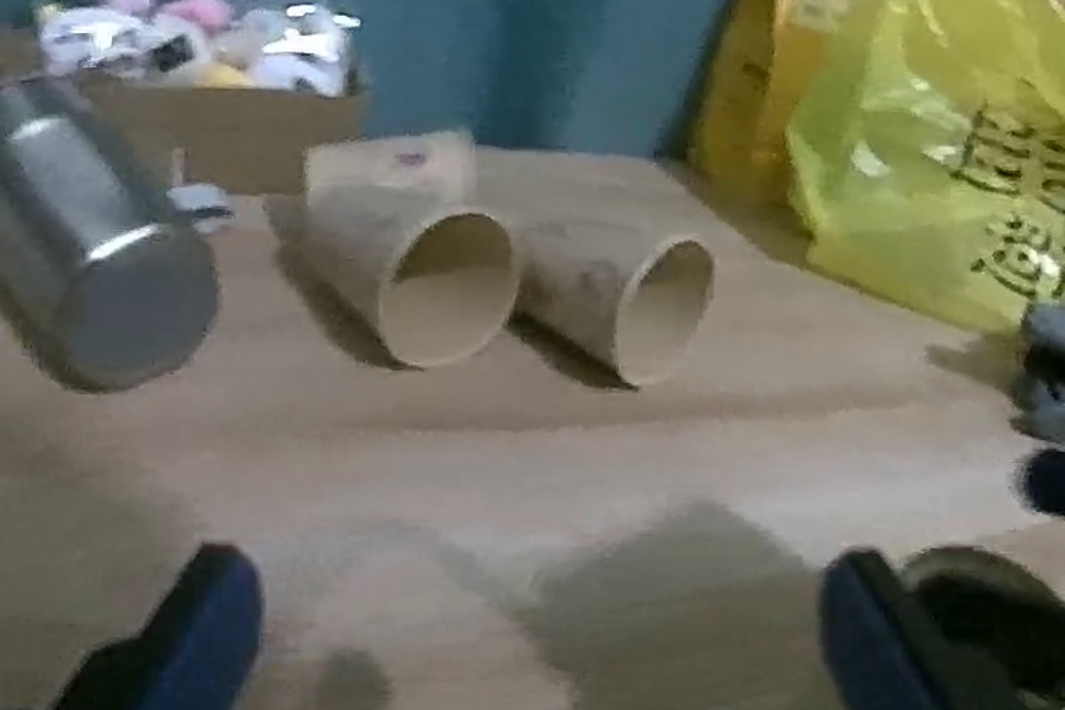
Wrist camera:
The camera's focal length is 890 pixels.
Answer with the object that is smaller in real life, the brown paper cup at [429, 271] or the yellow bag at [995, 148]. brown paper cup
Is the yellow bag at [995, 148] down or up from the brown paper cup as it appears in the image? up
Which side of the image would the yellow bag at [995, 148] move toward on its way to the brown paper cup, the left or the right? left
